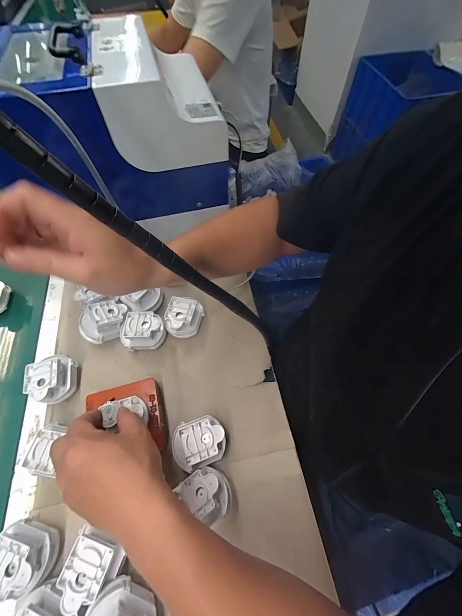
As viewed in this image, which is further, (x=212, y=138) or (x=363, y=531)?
(x=363, y=531)

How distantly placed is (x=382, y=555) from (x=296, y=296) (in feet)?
2.445

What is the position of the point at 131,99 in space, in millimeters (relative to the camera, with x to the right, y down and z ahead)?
(-117, -246, 298)

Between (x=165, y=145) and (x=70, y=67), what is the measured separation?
0.436ft

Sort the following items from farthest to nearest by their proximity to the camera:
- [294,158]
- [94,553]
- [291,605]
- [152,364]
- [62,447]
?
[294,158] > [152,364] > [94,553] > [62,447] > [291,605]

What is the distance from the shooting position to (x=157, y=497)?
8.47 inches

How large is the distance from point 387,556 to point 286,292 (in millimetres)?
747

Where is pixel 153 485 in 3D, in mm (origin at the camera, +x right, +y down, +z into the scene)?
(-68, 155, 221)

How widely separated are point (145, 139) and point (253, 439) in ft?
1.462

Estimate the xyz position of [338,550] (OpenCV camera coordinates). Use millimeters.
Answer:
(194, 437, 455)

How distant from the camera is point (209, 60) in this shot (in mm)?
674

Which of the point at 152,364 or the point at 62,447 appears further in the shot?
the point at 152,364

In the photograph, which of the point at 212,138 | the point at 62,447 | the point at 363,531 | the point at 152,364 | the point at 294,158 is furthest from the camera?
the point at 294,158

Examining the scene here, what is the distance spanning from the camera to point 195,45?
0.641m

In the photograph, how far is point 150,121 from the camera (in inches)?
12.73

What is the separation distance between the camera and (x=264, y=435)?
14.64 inches

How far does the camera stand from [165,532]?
7.79 inches

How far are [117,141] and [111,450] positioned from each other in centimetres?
36.9

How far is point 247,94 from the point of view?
2.673 feet

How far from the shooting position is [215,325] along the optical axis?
1.459 feet

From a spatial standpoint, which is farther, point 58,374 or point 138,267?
point 58,374

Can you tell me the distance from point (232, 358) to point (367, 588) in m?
0.431

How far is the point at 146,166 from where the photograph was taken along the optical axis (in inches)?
14.74
